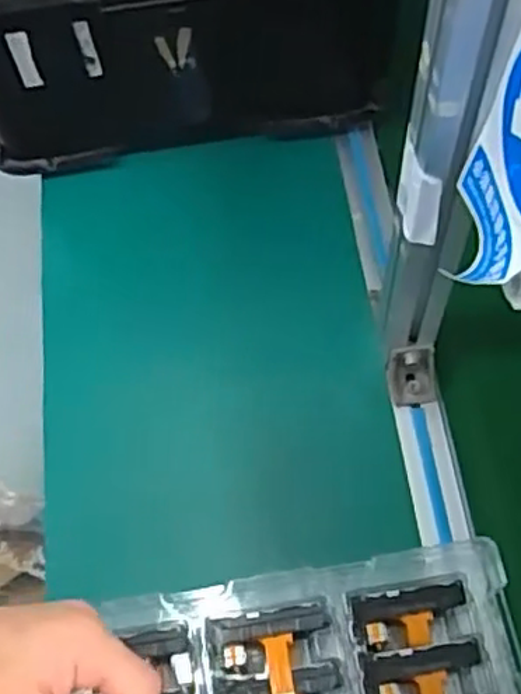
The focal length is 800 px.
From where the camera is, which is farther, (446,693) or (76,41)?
(76,41)

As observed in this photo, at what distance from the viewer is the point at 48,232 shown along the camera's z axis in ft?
2.696

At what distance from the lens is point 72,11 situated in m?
0.675

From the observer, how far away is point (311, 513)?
74.1 centimetres

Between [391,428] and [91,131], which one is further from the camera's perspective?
[91,131]

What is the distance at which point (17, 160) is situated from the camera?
84.4 centimetres

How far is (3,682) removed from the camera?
366 mm

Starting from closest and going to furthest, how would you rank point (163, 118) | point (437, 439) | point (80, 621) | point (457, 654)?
point (80, 621)
point (457, 654)
point (437, 439)
point (163, 118)

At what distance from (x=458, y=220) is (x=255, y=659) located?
0.295 m

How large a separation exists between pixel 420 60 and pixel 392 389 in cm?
32.4

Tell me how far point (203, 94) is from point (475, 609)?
555 mm

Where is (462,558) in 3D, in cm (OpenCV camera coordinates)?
(12.0, 12.6, 46.9)

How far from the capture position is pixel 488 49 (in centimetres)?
39.5

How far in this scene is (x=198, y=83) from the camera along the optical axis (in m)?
0.788

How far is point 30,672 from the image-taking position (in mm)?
370

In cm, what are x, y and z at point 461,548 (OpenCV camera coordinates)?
(12.0, 12.0, 47.2)

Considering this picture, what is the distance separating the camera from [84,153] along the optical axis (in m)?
0.839

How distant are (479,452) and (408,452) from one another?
97 mm

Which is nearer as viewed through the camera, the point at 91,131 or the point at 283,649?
the point at 283,649

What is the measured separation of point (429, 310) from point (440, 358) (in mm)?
89

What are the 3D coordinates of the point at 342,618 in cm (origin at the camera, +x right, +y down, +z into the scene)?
(4.8, 15.9, 46.2)

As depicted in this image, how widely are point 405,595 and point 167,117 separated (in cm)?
54.4

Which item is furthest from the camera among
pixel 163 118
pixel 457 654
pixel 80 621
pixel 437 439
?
pixel 163 118
